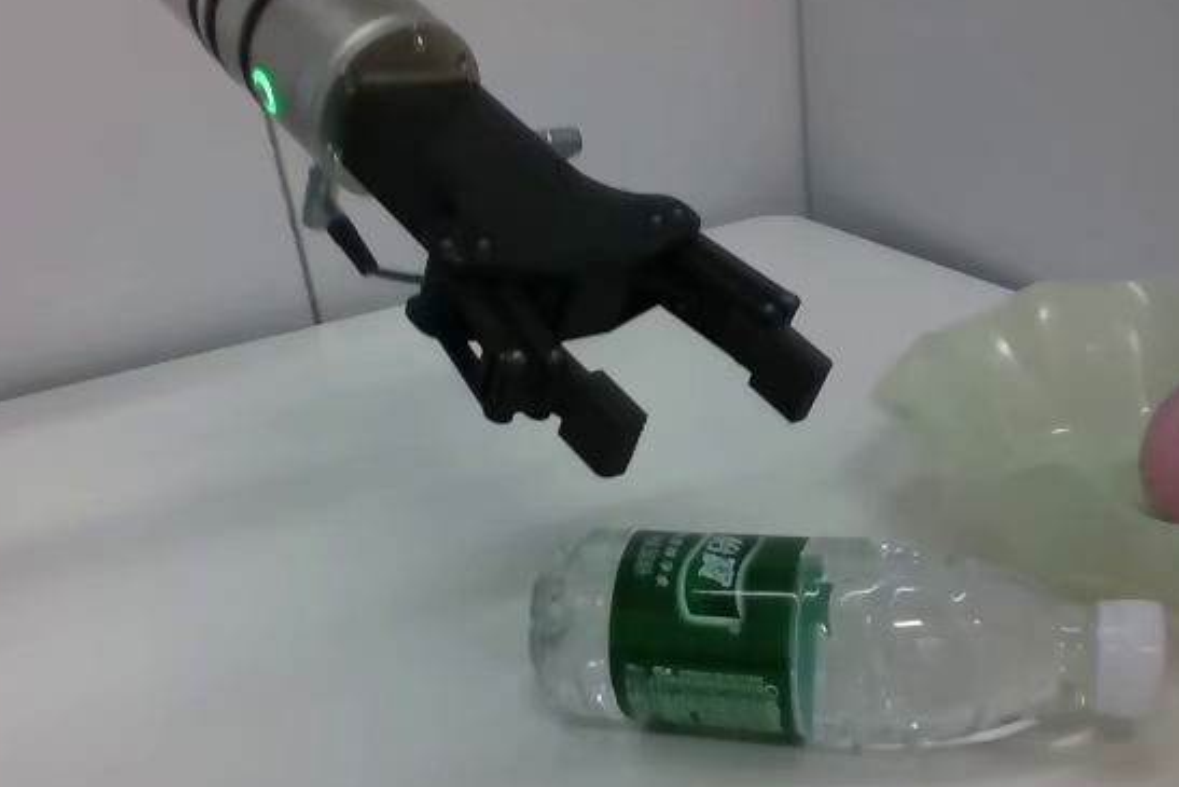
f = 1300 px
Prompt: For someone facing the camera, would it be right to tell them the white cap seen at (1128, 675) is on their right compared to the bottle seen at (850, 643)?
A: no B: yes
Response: A

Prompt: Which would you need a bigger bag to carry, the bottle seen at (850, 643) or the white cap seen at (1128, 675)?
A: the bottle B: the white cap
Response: A

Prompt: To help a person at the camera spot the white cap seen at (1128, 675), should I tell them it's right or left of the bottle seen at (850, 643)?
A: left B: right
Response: B

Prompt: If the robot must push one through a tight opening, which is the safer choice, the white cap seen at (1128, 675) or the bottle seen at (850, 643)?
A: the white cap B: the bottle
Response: A

